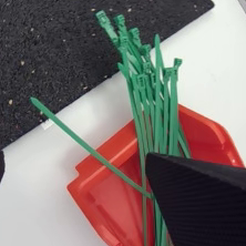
The camera's distance to the surface at [185, 189] comes out to 8.2 cm.
From the lens, the surface at [107, 65] is about 29.9 cm away.
Out of the surface at [242, 27] and the surface at [121, 118], closest to the camera is the surface at [121, 118].
Of the surface at [230, 152] and the surface at [35, 162], the one farther from the camera is the surface at [35, 162].
Along the camera's viewing axis, the surface at [162, 172] is 9.9 cm out.
The straight-line distance between the surface at [185, 189] and the surface at [162, 172] is 1.8 cm.
